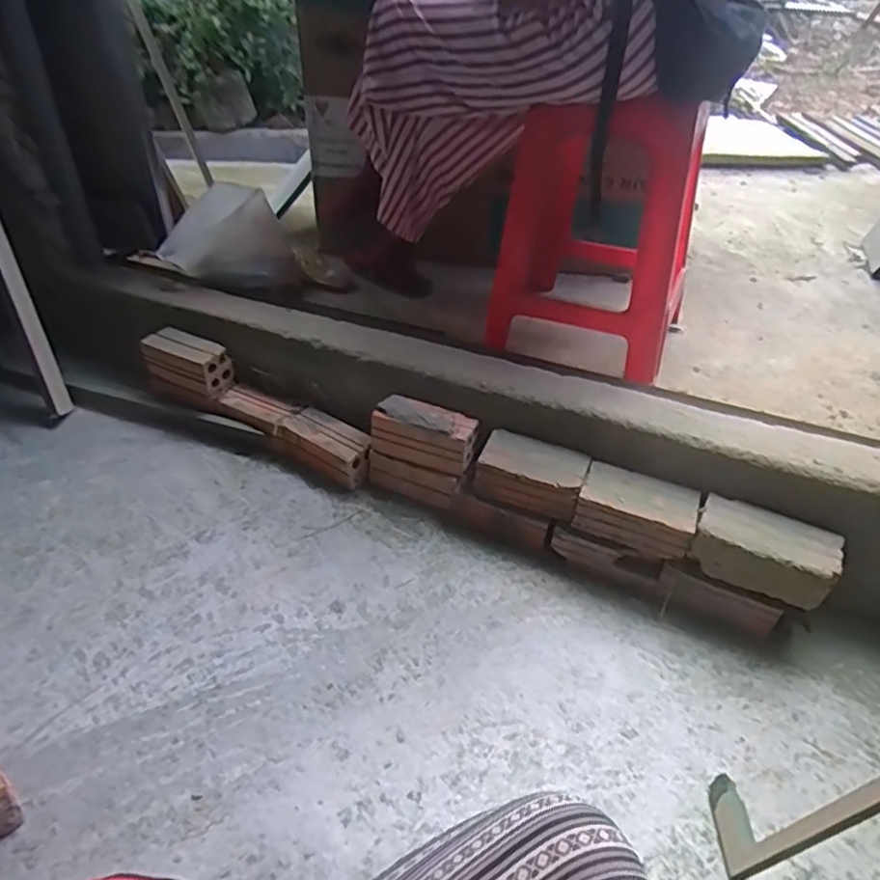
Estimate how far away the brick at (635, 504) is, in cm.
96.8
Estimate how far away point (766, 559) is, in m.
0.878
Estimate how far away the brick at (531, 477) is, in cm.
102.9
